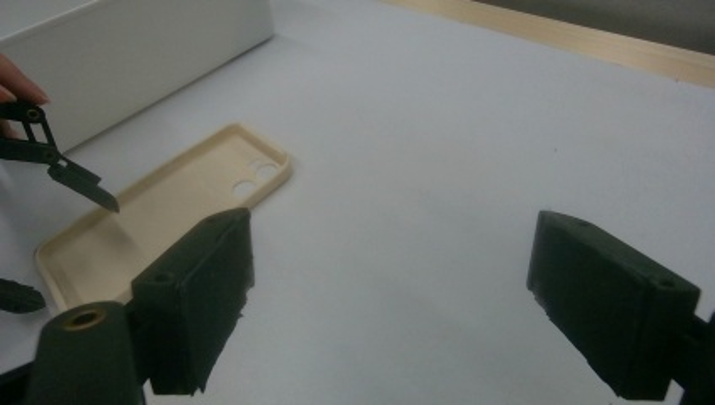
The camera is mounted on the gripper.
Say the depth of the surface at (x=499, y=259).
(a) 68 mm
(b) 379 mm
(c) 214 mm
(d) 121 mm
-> c
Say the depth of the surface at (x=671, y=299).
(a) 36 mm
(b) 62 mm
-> b
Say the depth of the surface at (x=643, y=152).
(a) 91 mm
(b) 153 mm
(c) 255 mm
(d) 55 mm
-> c
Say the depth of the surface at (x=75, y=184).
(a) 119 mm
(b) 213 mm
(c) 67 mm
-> b
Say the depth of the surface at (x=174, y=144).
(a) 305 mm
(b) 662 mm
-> a
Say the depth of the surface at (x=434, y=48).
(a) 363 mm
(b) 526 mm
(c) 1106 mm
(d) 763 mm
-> a
